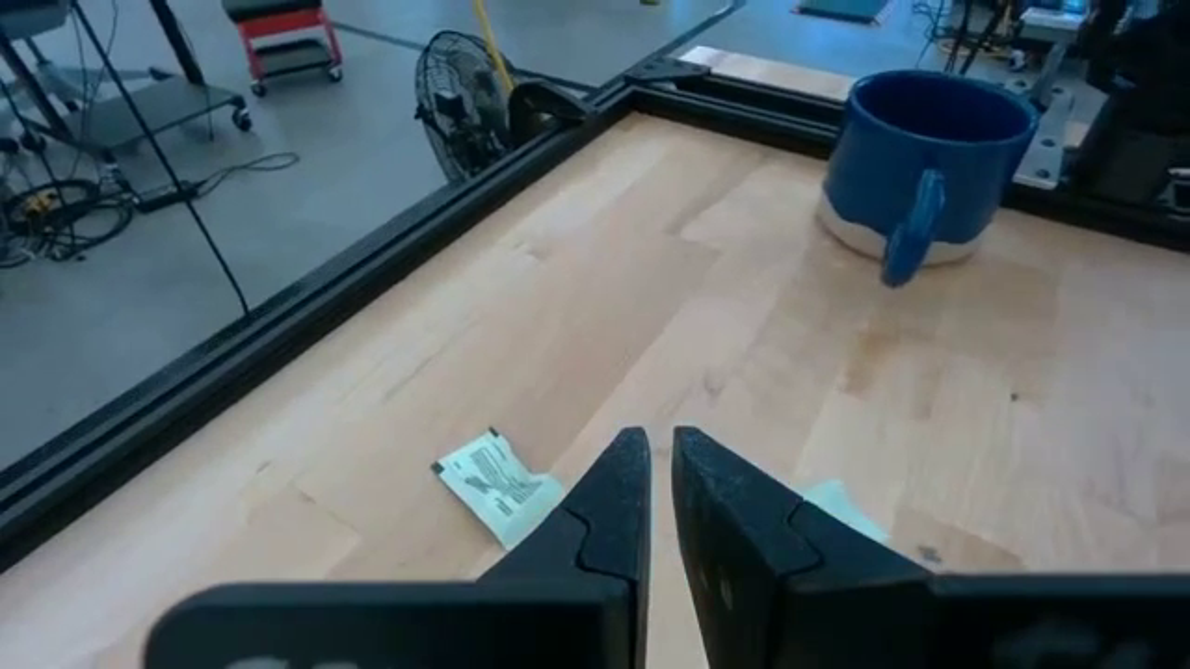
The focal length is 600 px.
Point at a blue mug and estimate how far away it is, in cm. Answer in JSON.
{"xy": [943, 194], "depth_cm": 32.9}
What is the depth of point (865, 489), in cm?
26.5
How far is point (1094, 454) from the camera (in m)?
0.277
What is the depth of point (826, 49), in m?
3.026
